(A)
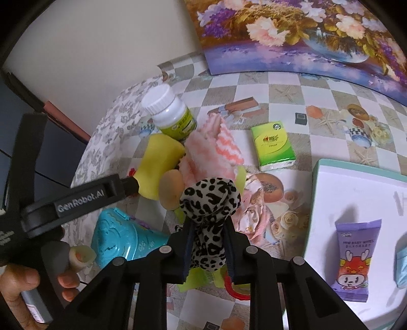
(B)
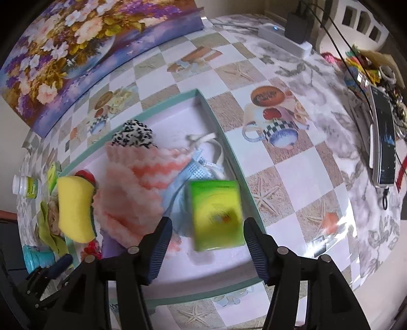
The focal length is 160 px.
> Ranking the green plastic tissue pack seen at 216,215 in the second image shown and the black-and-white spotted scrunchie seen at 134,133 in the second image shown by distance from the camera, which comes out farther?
black-and-white spotted scrunchie
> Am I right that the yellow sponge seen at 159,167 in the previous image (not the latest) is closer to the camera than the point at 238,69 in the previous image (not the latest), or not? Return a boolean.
True
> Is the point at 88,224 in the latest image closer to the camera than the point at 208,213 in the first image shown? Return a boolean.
False
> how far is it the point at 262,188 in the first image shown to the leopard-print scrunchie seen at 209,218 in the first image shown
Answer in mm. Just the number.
106
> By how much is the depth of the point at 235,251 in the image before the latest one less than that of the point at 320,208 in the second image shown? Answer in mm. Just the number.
77
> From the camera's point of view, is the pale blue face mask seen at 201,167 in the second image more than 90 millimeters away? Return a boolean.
True
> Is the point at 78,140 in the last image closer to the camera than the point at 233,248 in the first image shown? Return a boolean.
False
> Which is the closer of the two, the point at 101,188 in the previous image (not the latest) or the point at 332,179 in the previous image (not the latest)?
point at 101,188 in the previous image (not the latest)
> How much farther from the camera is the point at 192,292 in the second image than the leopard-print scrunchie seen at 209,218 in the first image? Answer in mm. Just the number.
54
